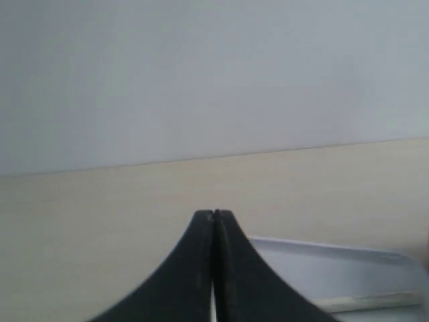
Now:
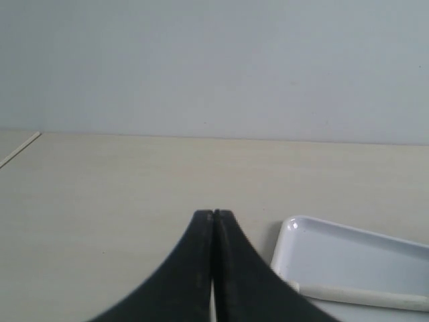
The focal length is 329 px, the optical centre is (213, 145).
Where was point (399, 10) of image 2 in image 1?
[300, 30]
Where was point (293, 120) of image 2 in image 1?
[221, 137]
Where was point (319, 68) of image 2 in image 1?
[237, 87]
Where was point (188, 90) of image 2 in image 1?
[113, 121]
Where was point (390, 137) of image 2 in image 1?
[308, 141]
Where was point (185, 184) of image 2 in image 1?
[120, 220]
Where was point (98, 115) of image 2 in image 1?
[20, 156]
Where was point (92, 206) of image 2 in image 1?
[21, 261]
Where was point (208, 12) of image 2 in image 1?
[123, 44]
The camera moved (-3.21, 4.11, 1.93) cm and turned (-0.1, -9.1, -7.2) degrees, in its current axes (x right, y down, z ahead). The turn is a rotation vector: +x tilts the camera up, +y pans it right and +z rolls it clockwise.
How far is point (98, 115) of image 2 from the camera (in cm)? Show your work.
Same point in image 1: (20, 156)
Lens distortion: small
With the camera's turn undone = (20, 156) rotated by (0.1, 9.1, 7.2) degrees = (85, 135)
Parallax in y = 135 - 115 = 20 px
Pixels from centre = 135 - 145 = -10 px
Depth = (focal length * move down - pixels from centre * move ahead) / parallax = (329 * 4.11 - (-10) * 1.93) / 20 = (1352.19 - (-19.3)) / 20 = 1371.49 / 20 = 68.6 cm
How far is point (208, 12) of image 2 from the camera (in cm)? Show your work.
Same point in image 1: (123, 44)
Lens distortion: small
With the camera's turn undone = (123, 44) rotated by (0.1, 9.1, 7.2) degrees = (190, 39)
Parallax in y = 39 - 12 = 27 px
Pixels from centre = 39 - 145 = -106 px
Depth = (focal length * move down - pixels from centre * move ahead) / parallax = (329 * 4.11 - (-106) * 1.93) / 27 = (1352.19 - (-204.58)) / 27 = 1556.77 / 27 = 57.7 cm
